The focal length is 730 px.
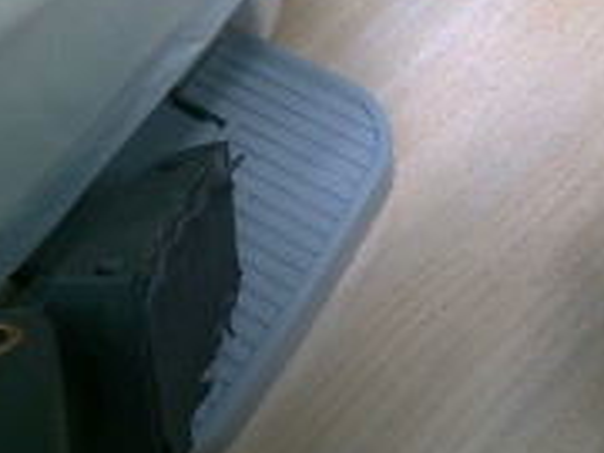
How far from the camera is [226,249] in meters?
0.092

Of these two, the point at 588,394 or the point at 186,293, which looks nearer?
the point at 186,293

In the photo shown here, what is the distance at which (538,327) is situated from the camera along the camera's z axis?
10.9 cm

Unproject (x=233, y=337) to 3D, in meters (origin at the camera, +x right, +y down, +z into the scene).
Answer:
(-0.010, 0.016, 0.111)

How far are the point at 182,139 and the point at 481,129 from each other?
0.052m

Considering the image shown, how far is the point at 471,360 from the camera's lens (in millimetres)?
109

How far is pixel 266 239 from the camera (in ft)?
0.377

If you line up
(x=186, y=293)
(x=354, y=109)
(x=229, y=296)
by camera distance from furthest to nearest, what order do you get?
(x=354, y=109), (x=229, y=296), (x=186, y=293)

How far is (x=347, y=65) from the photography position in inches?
5.42

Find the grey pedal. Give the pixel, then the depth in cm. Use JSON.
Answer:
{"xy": [310, 139], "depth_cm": 11.9}

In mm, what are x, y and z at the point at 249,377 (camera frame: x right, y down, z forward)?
(-7, 22, 108)

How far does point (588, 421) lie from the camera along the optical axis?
0.102m

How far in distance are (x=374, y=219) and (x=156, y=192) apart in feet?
0.154

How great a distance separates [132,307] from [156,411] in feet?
0.035

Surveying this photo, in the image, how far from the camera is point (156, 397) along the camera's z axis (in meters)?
0.070

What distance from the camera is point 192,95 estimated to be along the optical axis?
0.127 meters

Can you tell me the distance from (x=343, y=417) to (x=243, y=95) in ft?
0.181
